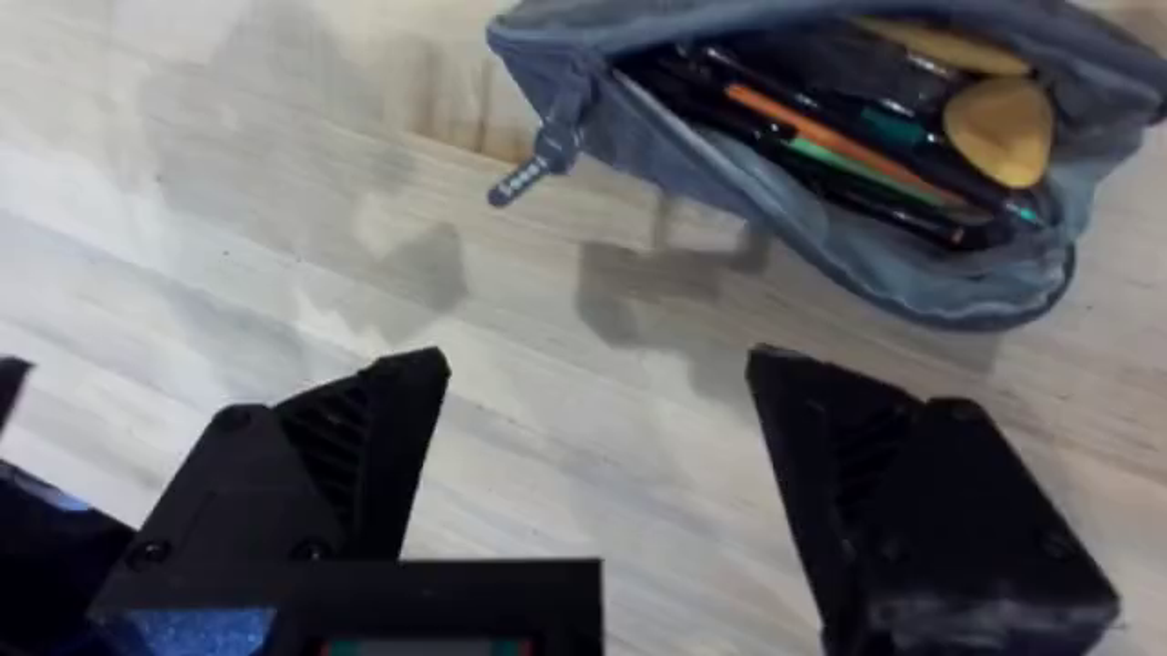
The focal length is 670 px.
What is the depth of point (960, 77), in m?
0.24
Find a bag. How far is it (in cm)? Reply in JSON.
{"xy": [730, 183], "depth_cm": 21.3}
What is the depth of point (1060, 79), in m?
0.23
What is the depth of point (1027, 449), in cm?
29.4
